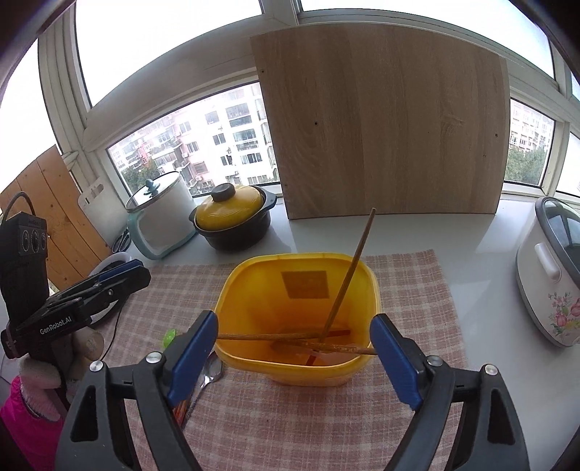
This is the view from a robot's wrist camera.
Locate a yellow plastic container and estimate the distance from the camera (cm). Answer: [254, 290], 24.6 centimeters
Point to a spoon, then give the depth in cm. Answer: [212, 373], 28.0 centimeters
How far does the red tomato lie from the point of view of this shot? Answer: not found
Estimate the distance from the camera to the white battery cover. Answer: not found
